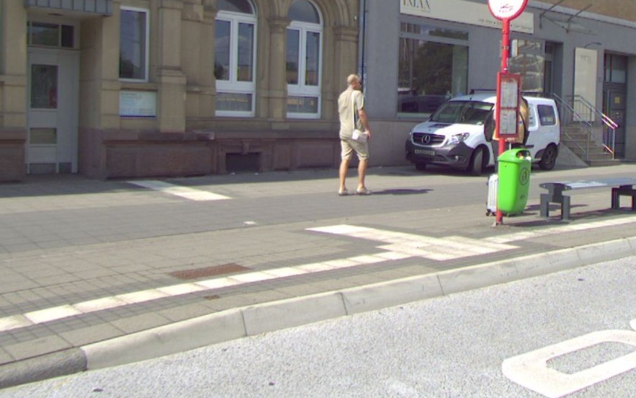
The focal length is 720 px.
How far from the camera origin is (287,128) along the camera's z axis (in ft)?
49.2

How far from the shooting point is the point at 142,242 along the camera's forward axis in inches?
298

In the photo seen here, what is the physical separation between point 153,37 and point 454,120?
266 inches

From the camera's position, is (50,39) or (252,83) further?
(252,83)

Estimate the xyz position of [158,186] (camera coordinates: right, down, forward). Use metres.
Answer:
(-2.60, -0.21, 11.89)

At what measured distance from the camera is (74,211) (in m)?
9.03

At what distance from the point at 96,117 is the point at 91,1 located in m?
1.92

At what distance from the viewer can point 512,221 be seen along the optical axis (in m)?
8.70

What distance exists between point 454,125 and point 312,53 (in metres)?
4.00

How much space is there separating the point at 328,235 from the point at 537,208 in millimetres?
3832

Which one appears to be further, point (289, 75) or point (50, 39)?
point (289, 75)

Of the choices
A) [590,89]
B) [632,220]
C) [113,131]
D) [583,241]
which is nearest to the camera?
[583,241]

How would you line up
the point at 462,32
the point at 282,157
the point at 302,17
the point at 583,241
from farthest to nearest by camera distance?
the point at 462,32 → the point at 302,17 → the point at 282,157 → the point at 583,241

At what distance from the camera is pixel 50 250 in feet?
23.2

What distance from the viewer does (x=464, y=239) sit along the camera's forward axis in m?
7.34

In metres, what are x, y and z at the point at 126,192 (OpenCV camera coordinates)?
(-2.86, -0.10, 10.94)

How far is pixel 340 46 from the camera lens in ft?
52.3

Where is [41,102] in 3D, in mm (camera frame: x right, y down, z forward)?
(-5538, -1886, 14542)

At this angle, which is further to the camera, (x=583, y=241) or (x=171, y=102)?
(x=171, y=102)

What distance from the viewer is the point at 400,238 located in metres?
7.35

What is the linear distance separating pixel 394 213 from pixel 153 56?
5837 mm

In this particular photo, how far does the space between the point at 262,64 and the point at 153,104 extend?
2902mm

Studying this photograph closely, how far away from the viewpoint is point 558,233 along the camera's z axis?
25.1 feet
